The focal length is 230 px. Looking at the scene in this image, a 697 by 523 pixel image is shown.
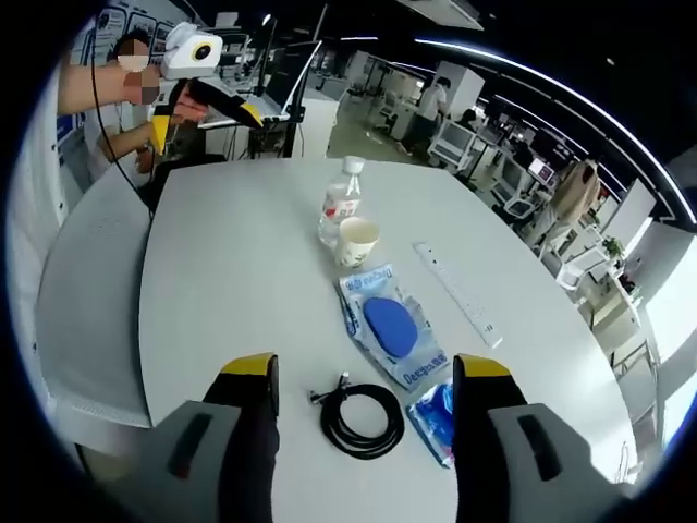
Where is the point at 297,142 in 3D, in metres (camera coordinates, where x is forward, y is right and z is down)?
(1.871, -0.573, -1.023)

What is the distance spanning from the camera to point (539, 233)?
205.3 centimetres

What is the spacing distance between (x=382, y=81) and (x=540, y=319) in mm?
5447

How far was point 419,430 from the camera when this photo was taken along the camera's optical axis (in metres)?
0.240

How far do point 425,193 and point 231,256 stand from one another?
0.653 metres

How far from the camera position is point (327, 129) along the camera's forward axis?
1.914 meters

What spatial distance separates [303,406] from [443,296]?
1.094ft

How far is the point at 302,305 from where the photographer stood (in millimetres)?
341

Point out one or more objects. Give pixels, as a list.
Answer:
- coiled black cable [361, 417]

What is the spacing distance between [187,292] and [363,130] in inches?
171.60

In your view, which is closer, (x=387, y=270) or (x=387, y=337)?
(x=387, y=337)

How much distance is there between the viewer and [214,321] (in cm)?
27.1

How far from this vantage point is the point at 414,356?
12.53 inches

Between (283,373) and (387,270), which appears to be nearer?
(283,373)

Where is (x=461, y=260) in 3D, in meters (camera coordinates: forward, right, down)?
(0.547, 0.256, 0.018)

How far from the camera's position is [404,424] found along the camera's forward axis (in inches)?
9.50

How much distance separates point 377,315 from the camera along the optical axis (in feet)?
1.161

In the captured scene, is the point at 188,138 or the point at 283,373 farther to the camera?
the point at 188,138
